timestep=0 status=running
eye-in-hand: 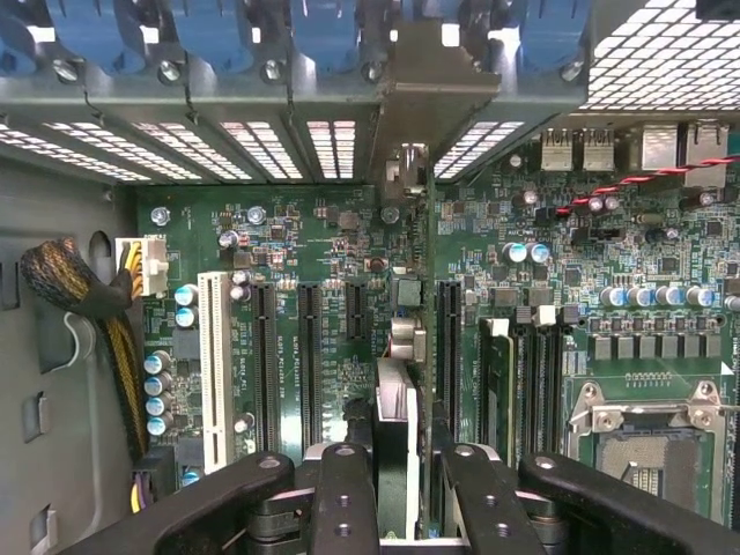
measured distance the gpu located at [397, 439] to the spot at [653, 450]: 15.2 centimetres
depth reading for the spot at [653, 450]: 21.0 centimetres
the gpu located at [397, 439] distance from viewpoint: 13.1 centimetres
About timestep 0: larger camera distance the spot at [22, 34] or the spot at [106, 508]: The spot at [106, 508]
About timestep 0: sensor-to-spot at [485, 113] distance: 10.1 centimetres
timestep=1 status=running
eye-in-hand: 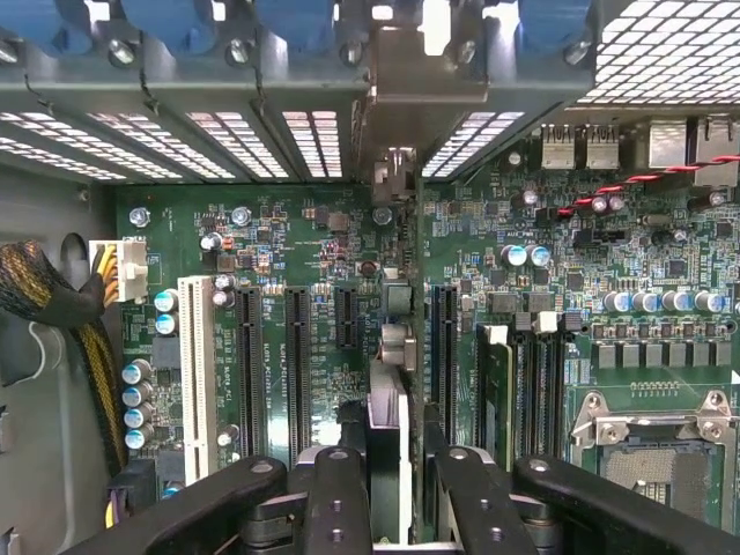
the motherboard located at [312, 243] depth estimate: 19.0 centimetres
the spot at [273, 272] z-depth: 19.0 centimetres
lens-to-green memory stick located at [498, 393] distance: 17.4 centimetres
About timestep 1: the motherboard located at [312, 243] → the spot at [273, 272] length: 2.0 centimetres
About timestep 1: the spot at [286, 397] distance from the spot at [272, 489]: 9.5 centimetres
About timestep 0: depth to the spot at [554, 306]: 20.6 centimetres
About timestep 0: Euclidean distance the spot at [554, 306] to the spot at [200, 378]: 16.2 centimetres
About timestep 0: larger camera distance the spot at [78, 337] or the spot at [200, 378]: The spot at [200, 378]
